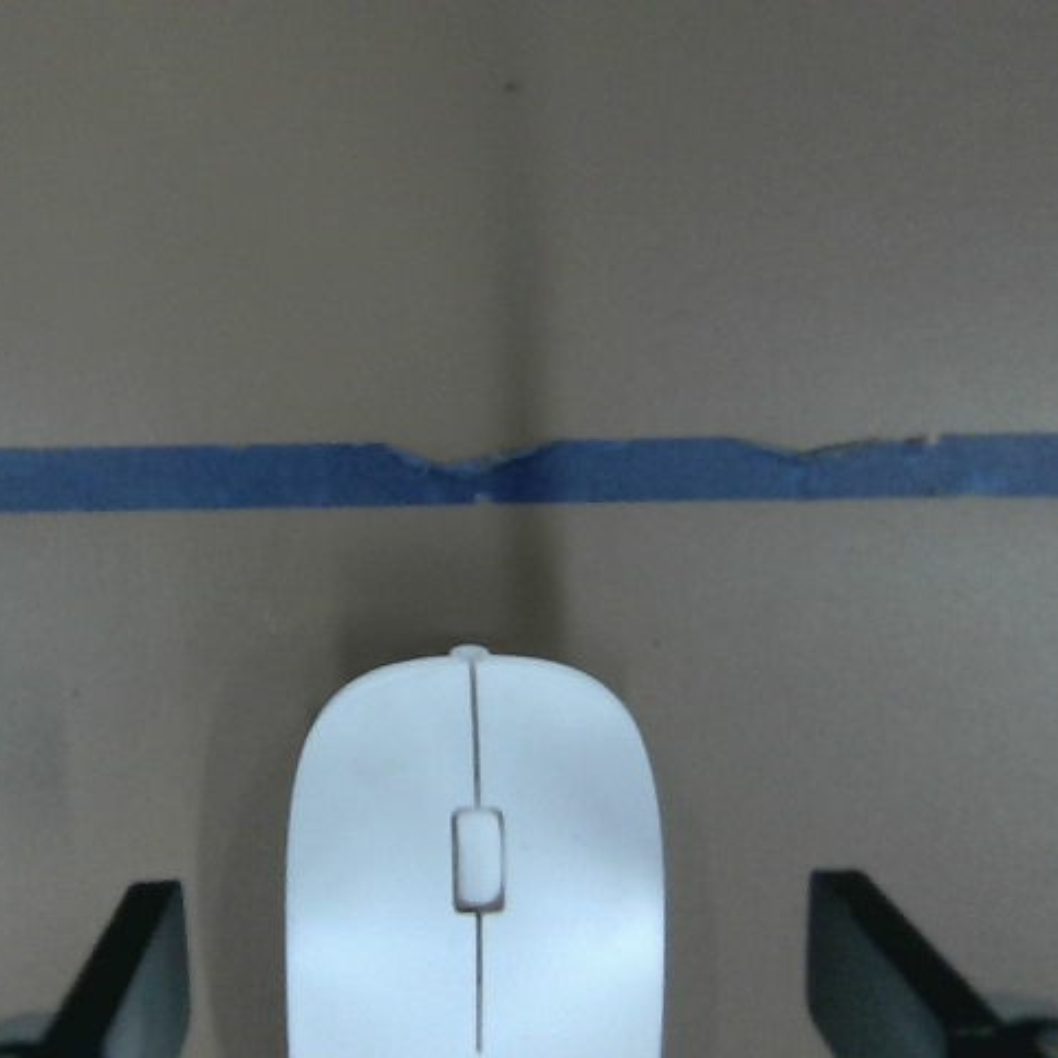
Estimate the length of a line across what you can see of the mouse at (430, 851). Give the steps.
Real span ≈ 5.5 cm
Edges: (287, 851), (662, 851)
Span in pixels = 662 - 287 = 375 px
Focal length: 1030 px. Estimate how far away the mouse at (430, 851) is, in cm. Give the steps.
Depth = focal length × real span / span in pixels = 1030 × 5.5 / 375 = 15.1 cm
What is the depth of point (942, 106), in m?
0.146
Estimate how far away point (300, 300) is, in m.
0.150
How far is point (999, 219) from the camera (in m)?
0.150
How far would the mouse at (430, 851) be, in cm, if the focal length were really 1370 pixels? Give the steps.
Depth = focal length × real span / span in pixels = 1370 × 5.5 / 375 = 20.1 cm
